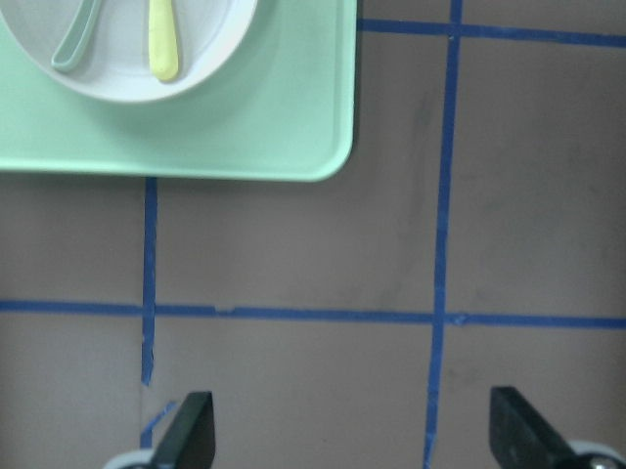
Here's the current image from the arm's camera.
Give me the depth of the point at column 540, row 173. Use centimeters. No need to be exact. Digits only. 38
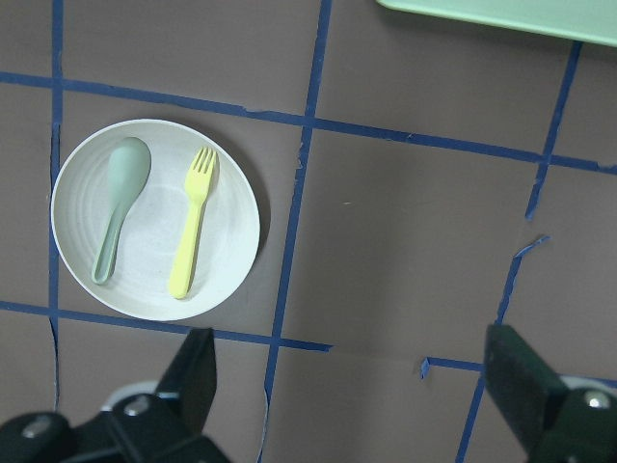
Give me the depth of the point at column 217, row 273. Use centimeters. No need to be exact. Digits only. 46
